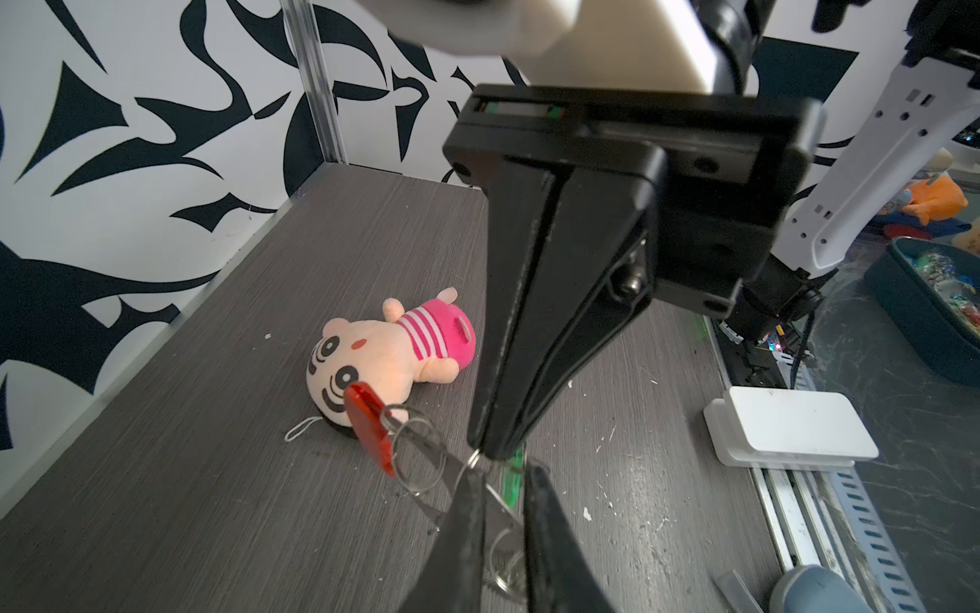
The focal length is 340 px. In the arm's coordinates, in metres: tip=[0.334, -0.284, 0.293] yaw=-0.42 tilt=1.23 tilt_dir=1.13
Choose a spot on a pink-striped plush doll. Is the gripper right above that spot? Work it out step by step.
Pink-striped plush doll: at (420, 346)
Going straight down, the gripper lands at: (479, 596)
Gap right in the picture ≈ -0.073 m
Gap up in the picture ≈ 0.194 m
Picture right, in the arm's axes = (cos(yaw), sin(yaw)) = (cos(-0.42), sin(-0.42)) = (0.913, -0.408)
Picture up, in the arm's axes = (-sin(yaw), cos(yaw)) = (0.408, 0.913)
Move = gap right × picture right + gap up × picture up = -0.073 × (0.913, -0.408) + 0.194 × (0.408, 0.913) = (0.013, 0.207) m
New position = tip + move = (0.334, -0.284) + (0.013, 0.207) = (0.347, -0.077) m
Distance to move = √(0.013² + 0.207²) = 0.207 m
Lined up (within 0.02 m)? 0.207 ≥ 0.02, so no
